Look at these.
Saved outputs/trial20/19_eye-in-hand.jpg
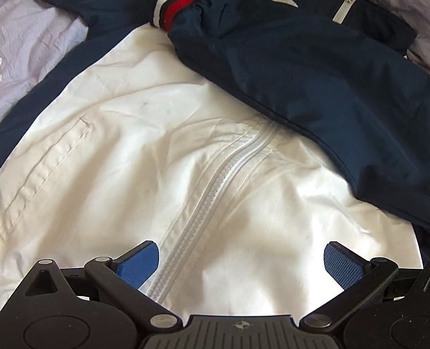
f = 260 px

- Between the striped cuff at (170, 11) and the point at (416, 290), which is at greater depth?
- the striped cuff at (170, 11)
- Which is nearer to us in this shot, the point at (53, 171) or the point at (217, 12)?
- the point at (53, 171)
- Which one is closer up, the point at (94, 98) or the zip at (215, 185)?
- the zip at (215, 185)
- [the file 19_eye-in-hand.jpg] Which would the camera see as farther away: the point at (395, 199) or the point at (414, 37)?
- the point at (414, 37)
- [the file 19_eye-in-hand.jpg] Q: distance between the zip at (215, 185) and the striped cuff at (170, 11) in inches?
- 8.0 inches
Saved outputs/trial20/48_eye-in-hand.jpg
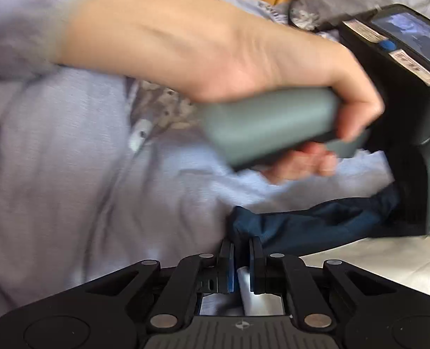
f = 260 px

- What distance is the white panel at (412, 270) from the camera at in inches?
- 5.7 inches
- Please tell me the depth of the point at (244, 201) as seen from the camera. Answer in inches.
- 7.1 inches
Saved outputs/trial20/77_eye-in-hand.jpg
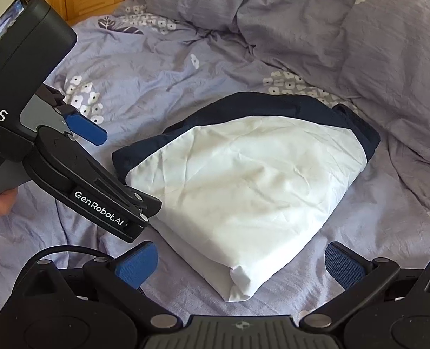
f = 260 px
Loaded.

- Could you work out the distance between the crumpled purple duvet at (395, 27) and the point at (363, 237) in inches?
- 13.9 inches
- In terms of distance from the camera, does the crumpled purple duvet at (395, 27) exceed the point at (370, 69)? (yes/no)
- no
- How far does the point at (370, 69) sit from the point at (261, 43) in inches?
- 9.6 inches
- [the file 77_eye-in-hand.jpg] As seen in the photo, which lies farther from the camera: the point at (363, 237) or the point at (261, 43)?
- the point at (261, 43)
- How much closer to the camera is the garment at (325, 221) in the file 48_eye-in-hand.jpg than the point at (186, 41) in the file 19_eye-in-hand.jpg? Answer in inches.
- 3.0 inches
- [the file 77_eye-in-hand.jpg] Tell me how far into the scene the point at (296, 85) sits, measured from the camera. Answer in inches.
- 19.2 inches
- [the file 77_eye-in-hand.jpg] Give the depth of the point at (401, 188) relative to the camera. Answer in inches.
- 13.0 inches
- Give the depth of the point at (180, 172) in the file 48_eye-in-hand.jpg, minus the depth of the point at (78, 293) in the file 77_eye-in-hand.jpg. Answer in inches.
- 4.0 inches
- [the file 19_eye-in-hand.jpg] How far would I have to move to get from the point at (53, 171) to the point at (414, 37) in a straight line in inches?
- 17.5 inches
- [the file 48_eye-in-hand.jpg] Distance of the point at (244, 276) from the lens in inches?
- 4.8 inches
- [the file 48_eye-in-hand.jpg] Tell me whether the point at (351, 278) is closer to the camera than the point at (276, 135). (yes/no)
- yes
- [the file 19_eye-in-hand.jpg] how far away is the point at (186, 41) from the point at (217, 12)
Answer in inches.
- 2.1 inches
